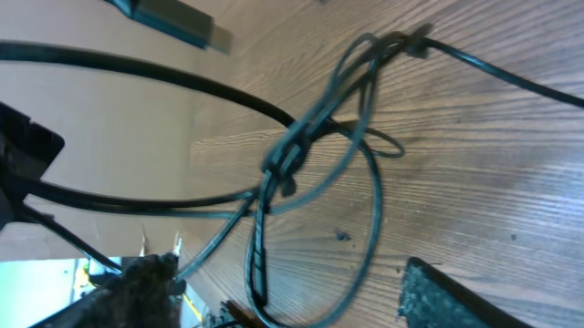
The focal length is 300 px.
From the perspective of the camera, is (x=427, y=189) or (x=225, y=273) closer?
(x=427, y=189)

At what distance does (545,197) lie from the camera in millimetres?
222

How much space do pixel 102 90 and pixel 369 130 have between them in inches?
32.88

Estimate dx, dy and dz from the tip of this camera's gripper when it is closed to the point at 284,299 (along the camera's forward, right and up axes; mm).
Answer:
(380, -8, -185)

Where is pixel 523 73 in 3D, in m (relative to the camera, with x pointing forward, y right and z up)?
(0.241, 0.193, 0.074)

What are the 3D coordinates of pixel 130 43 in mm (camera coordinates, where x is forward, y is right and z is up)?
(903, -490, 367)

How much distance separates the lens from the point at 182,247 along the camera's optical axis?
93.6 cm

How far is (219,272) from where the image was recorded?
69.1 centimetres

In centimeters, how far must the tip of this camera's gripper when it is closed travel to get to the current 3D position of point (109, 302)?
5.0

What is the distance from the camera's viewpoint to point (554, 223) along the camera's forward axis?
216 millimetres

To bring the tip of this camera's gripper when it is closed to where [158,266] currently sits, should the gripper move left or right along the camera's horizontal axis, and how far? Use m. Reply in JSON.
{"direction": "left", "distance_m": 0.038}

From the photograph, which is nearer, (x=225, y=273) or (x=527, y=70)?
(x=527, y=70)

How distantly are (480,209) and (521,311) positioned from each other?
0.081 m

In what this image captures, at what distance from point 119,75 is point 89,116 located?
0.150 meters

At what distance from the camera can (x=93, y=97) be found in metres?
0.852

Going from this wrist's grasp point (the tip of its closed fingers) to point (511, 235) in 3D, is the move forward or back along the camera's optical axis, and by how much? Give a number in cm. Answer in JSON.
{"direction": "forward", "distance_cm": 14.2}

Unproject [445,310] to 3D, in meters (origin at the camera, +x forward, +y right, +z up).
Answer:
(0.070, 0.037, -0.035)

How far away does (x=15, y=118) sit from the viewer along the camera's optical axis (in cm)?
16.8

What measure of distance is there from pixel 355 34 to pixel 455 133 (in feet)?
0.677

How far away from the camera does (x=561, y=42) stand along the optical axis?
0.224 m

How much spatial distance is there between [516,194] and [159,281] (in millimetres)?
267

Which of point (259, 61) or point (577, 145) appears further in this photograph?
point (259, 61)

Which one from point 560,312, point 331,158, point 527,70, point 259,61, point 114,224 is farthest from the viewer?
point 114,224

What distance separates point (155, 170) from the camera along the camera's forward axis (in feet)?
3.116

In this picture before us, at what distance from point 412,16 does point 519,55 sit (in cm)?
12.8

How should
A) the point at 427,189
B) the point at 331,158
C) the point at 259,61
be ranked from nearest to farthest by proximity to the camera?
1. the point at 427,189
2. the point at 331,158
3. the point at 259,61

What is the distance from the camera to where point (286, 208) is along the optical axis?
0.498 metres
